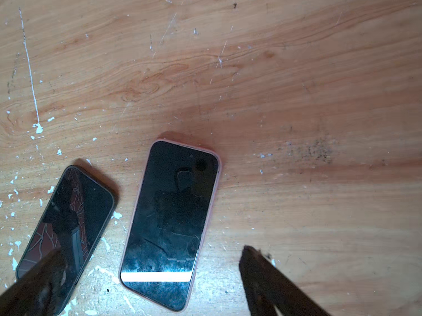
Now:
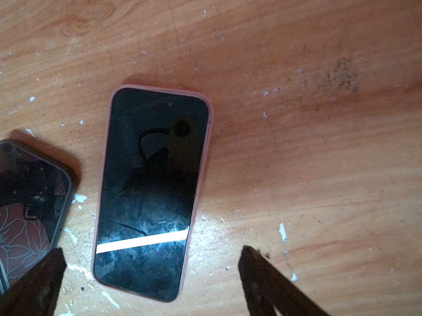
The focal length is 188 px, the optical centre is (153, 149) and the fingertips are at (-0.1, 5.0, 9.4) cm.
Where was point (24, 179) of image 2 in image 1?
[80, 195]
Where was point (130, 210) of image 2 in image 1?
[154, 230]
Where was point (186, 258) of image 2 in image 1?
[194, 275]
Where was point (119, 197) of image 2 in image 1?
[147, 218]
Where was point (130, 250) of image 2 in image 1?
[151, 262]
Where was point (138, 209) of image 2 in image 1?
[160, 229]
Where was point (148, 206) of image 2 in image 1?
[168, 228]
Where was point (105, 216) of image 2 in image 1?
[135, 231]
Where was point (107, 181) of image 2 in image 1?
[140, 205]
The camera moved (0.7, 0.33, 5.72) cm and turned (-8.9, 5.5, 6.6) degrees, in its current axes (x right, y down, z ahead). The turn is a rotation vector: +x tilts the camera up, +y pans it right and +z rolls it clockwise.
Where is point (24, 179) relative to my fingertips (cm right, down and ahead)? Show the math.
Match in image 1: (80, 195)
Lens distortion: small
With the camera's turn undone = (80, 195) rotated by (8.9, -5.5, -6.6) degrees = (65, 175)
Shift in x = 65 - 24 = 41 px
Pixels from centre = 65 - 153 = -88 px
Depth = (focal length * move right - pixels from centre * move ahead) / shift = (188 * 0.7 - (-88) * 5.72) / 41 = (131.6 - (-503.36)) / 41 = 634.96 / 41 = 15.5 cm
Right of the camera ~ -10.5 cm
Down from the camera ~ 2.3 cm
Offset = (right, down, depth) - fingertips = (-10.5, 2.3, 15.5) - (-0.1, 5.0, 9.4) = (-10.4, -2.7, 6.1) cm
Between the fingers? no
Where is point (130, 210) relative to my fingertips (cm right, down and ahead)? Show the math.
Match in image 1: (154, 230)
Lens distortion: small, but non-square pixels can throw off triangulation
Depth by eye ~ 14.4 cm
Right of the camera ~ -1.7 cm
Down from the camera ~ 4.4 cm
Offset = (right, down, depth) - fingertips = (-1.7, 4.4, 14.4) - (-0.1, 5.0, 9.4) = (-1.6, -0.6, 5.0) cm
Between the fingers? no
